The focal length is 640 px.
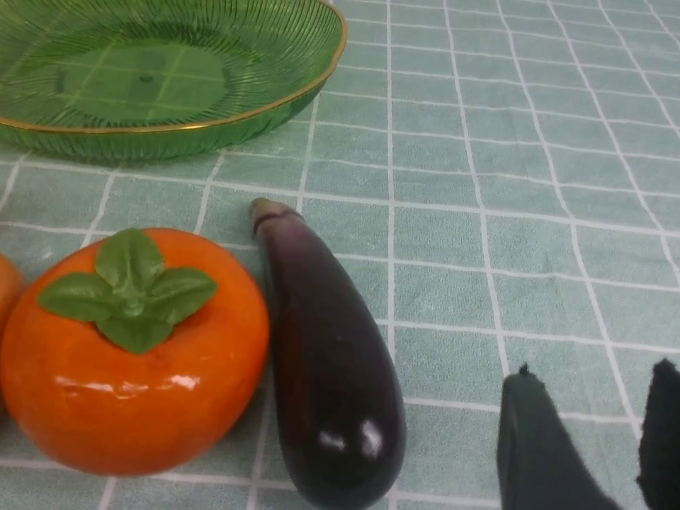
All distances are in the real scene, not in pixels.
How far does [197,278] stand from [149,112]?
0.682ft

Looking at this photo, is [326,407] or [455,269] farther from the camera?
[455,269]

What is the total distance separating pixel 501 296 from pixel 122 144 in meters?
0.20

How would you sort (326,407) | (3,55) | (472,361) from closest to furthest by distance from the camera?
(326,407) < (472,361) < (3,55)

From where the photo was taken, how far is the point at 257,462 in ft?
0.72

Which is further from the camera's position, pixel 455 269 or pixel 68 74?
pixel 68 74

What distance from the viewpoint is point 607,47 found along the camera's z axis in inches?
20.23

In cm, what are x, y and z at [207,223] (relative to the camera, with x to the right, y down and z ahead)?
(-6.4, -1.5, 31.2)

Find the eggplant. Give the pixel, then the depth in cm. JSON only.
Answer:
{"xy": [324, 340], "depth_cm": 20.4}

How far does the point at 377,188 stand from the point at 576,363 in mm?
138

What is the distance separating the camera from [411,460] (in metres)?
0.23

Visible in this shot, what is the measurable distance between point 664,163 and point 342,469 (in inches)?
12.03

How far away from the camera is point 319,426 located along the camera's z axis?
0.592ft

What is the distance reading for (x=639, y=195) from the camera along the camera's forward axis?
35.8cm

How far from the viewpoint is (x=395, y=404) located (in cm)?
19.4

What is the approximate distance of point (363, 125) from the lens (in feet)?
1.29

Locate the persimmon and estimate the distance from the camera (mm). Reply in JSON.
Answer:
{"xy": [133, 354], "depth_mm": 182}

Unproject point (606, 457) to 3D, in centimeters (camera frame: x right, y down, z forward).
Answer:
(9.7, 7.4, 23.2)

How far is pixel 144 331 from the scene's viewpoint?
188 mm
